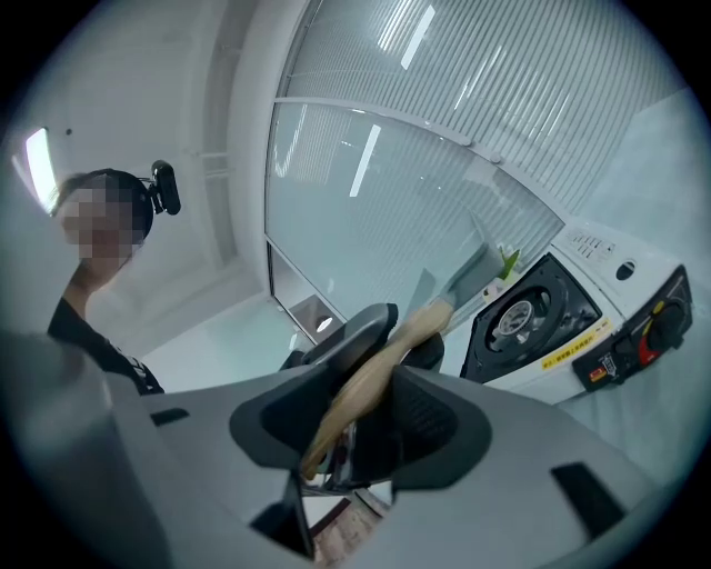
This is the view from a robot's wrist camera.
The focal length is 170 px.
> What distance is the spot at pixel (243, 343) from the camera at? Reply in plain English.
Roughly 162.3 cm from the viewpoint.
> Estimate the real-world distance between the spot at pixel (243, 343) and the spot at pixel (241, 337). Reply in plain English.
~8.9 cm
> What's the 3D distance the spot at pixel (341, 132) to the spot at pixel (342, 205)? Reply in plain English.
About 33.9 cm apart.
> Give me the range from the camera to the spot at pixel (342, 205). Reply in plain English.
I'd estimate 77.8 cm.
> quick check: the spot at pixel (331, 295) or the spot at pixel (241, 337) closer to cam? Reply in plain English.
The spot at pixel (331, 295), I think.
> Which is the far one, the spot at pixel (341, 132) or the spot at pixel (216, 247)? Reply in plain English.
The spot at pixel (216, 247) is more distant.
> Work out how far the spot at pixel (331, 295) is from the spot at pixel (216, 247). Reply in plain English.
It's about 218.7 cm.
